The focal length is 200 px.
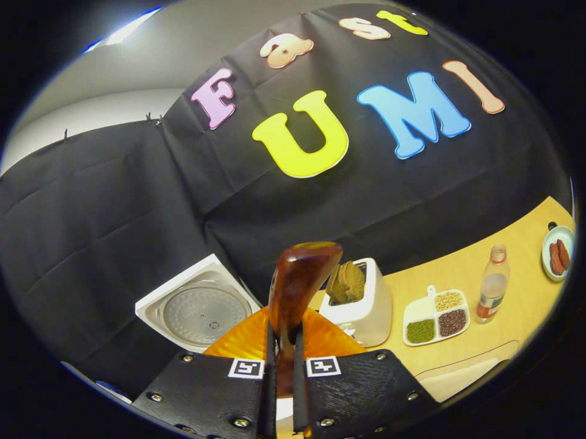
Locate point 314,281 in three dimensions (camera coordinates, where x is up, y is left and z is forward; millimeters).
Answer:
(-32, -10, 83)

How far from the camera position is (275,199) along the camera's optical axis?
78.8 centimetres

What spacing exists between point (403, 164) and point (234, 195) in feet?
2.332

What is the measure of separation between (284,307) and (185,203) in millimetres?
1027

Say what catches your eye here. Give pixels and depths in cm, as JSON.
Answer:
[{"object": "glossy reddish-brown wooden spoon", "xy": [298, 281], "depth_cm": 8.2}]

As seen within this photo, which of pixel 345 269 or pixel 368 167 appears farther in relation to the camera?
pixel 368 167

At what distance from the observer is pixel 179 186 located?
0.937 meters

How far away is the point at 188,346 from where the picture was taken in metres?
0.302

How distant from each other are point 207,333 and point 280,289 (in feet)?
1.289

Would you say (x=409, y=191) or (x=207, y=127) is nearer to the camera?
(x=409, y=191)

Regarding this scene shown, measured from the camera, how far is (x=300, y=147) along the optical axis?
688 mm

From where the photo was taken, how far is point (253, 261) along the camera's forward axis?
92.6 cm

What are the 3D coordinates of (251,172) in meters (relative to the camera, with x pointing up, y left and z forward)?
(0.223, 0.171, 0.788)

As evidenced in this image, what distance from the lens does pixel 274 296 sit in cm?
8.9

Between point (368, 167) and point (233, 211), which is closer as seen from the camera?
point (368, 167)

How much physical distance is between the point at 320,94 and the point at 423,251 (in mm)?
786

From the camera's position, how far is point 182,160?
92.6 cm

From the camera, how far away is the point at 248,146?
75.8 cm
